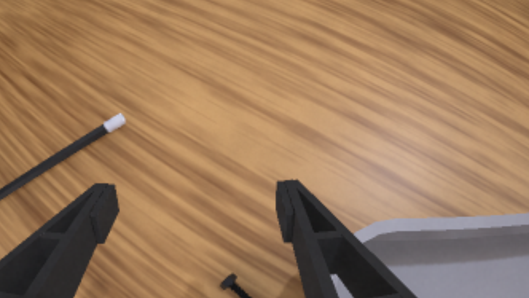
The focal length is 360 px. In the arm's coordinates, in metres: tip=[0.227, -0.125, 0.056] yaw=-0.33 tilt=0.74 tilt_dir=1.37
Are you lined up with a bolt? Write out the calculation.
Bolt: at (239, 292)
Going straight down, the gripper lands at: (235, 235)
Offset right in the image ≈ 0.002 m
Offset up in the image ≈ -0.033 m
Image right, in the arm's axes = (cos(yaw), sin(yaw)) = (cos(-0.33), sin(-0.33)) = (0.946, -0.324)
Image up, in the arm's axes = (-sin(yaw), cos(yaw)) = (0.324, 0.946)
Move = offset right · image right + offset up · image up = 0.002 · (0.946, -0.324) + (-0.033) · (0.324, 0.946) = (-0.009, -0.032) m
Goal = tip + move = (0.227, -0.125) + (-0.009, -0.032) = (0.218, -0.157) m
Distance to move = √((-0.009)² + (-0.032)²) = 0.033 m
Lined up (within 0.02 m)? 0.033 ≥ 0.02, so no
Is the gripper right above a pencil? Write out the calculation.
Pencil: at (51, 161)
Going straight down, the gripper lands at: (235, 235)
Offset right in the image ≈ -0.126 m
Offset up in the image ≈ 0.049 m
Image right, in the arm's axes = (cos(yaw), sin(yaw)) = (cos(-0.33), sin(-0.33)) = (0.946, -0.324)
Image up, in the arm's axes = (-sin(yaw), cos(yaw)) = (0.324, 0.946)
Move = offset right · image right + offset up · image up = -0.126 · (0.946, -0.324) + 0.049 · (0.324, 0.946) = (-0.103, 0.087) m
Goal = tip + move = (0.227, -0.125) + (-0.103, 0.087) = (0.124, -0.038) m
Distance to move = √((-0.103)² + 0.087²) = 0.135 m
Lined up (within 0.02 m)? 0.135 ≥ 0.02, so no
